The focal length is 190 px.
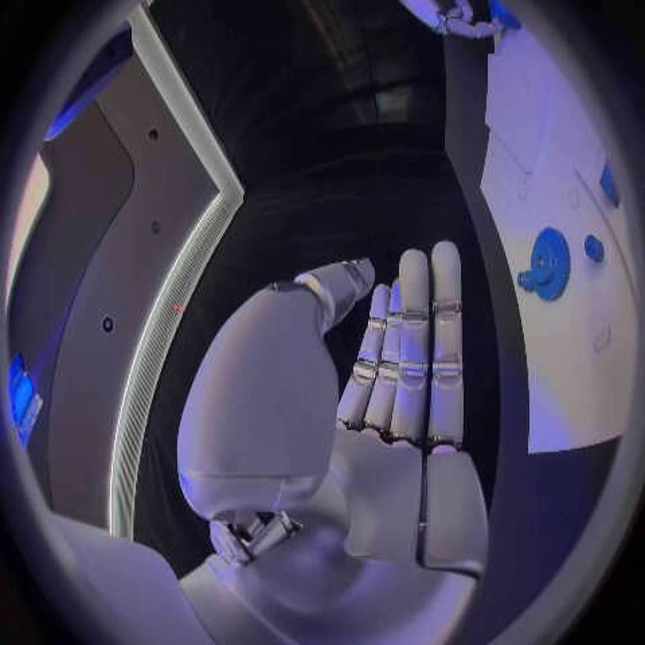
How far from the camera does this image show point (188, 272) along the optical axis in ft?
4.46
